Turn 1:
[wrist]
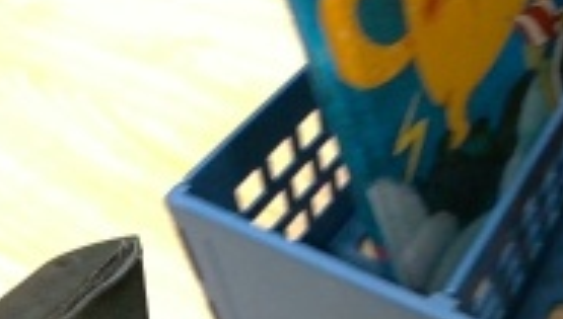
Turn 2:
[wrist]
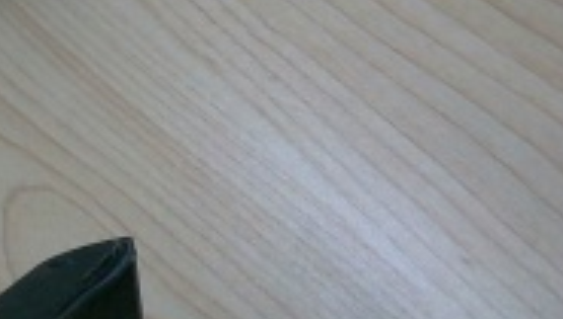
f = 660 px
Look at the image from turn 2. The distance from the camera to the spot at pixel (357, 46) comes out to 17.3 centimetres.
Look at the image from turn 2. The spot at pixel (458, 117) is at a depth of 15.4 centimetres.
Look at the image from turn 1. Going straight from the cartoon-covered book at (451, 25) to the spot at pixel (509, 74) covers 4.3 centimetres.
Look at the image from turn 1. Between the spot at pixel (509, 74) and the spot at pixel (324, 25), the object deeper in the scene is the spot at pixel (509, 74).
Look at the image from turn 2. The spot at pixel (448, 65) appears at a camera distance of 16.3 centimetres.
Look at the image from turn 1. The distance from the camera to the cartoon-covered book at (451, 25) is 20.3 centimetres.
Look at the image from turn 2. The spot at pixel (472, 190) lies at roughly 14.3 centimetres from the camera.
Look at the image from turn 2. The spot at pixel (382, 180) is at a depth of 14.9 centimetres.
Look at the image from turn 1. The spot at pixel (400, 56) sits 18.9 centimetres from the camera.
